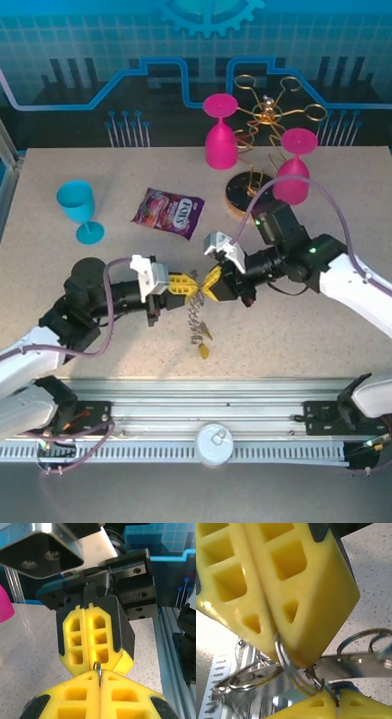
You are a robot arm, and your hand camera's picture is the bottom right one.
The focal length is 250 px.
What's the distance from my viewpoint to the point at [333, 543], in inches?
2.8
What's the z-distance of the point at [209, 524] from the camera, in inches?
3.5
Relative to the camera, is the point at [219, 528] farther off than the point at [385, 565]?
no
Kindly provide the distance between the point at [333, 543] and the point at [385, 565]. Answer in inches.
13.6
